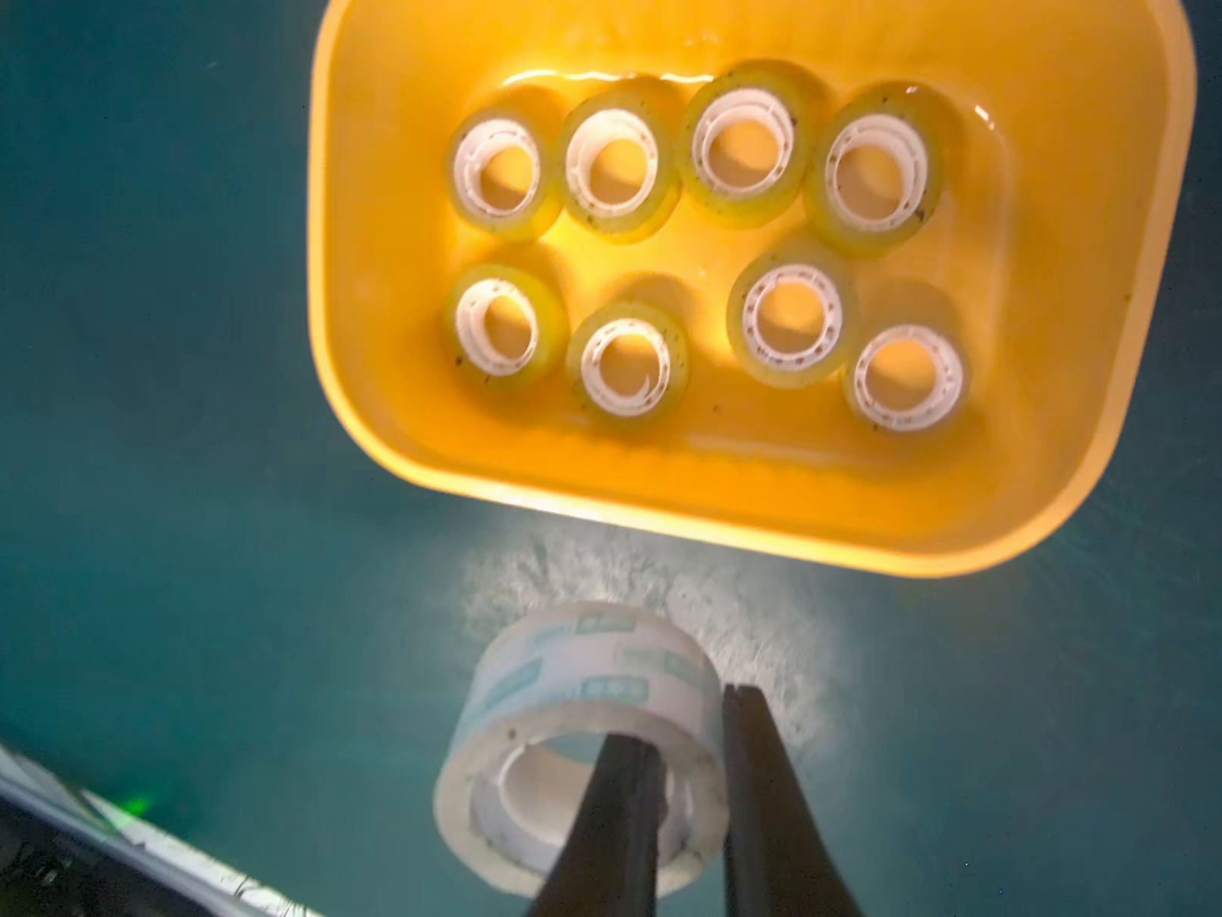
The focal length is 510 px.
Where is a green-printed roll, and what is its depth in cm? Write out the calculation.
Pixel: (503, 128)
Edge pixels: (448, 179), (558, 169)
Apparent span = √((558 − 448)² + (179 − 169)²) = 110 px
Actual span ≈ 4.3 cm
Depth = focal length × actual span ÷ apparent span = 510 × 4.3 ÷ 110 = 19.9 cm
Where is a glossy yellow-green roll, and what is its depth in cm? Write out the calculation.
Pixel: (885, 122)
Edge pixels: (807, 170), (943, 170)
Apparent span = 943 − 807 = 136 px
Actual span ≈ 4.5 cm
Depth = focal length × actual span ÷ apparent span = 510 × 4.5 ÷ 136 = 16.9 cm
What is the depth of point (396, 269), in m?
0.188
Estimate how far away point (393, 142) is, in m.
0.176
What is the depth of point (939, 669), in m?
0.216
